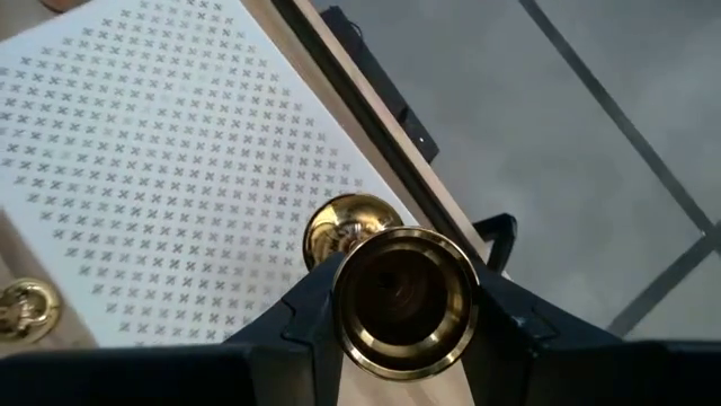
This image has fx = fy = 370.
With point (34,215) as zero, what's the depth of point (515,171)? Answer in cm. Digits only.
121
Is point (581,275) more than 70 centimeters from where the picture was taken? Answer yes or no.
Yes.
What's the front-to-back distance from point (284,140) to point (558,200), relative to the camera? Answer in cm. Digits only.
117
